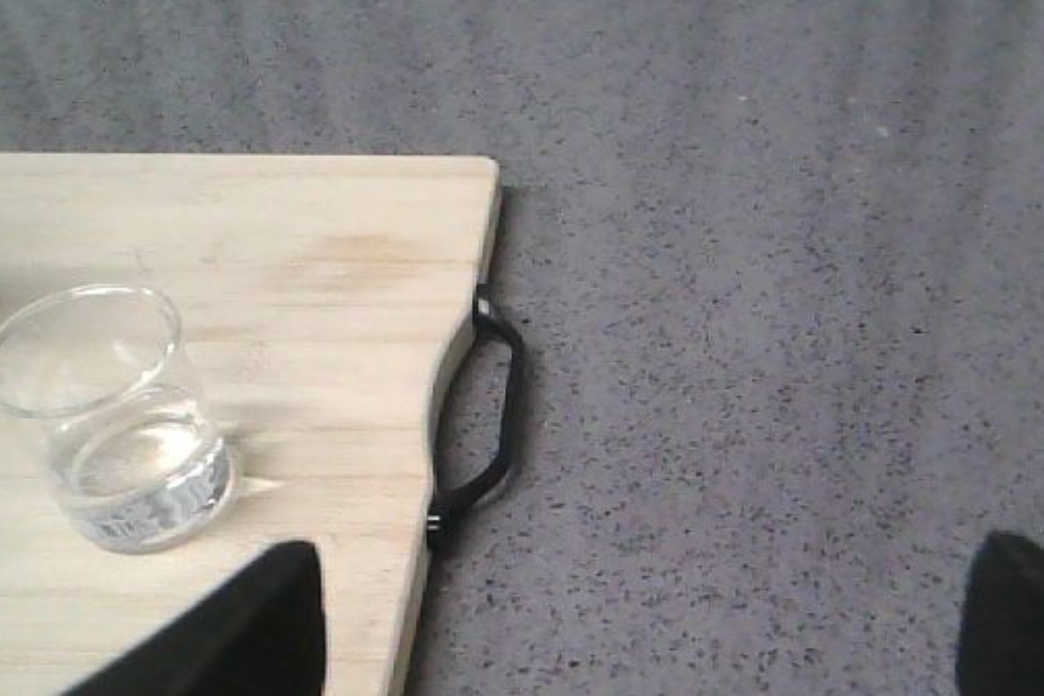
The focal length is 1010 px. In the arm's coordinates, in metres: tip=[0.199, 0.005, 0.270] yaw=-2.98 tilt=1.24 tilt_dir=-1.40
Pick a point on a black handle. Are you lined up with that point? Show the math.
Black handle: at (448, 504)
Going straight down, the gripper lands: below the image
Error right in the image ≈ -0.069 m
Error up in the image ≈ 0.132 m
Image right, in the arm's axes = (cos(yaw), sin(yaw)) = (cos(-2.98), sin(-2.98)) = (-0.987, -0.161)
Image up, in the arm's axes = (-sin(yaw), cos(yaw)) = (0.161, -0.987)
Move = error right * image right + error up * image up = -0.069 * (-0.987, -0.161) + 0.132 * (0.161, -0.987) = (0.089, -0.119) m
New position = tip + move = (0.199, 0.005) + (0.089, -0.119) = (0.288, -0.114) m
Distance to move = sqrt(0.089^2 + (-0.119)^2) = 0.149 m
Lined up (within 0.02 m)? 0.149 >= 0.02, so no
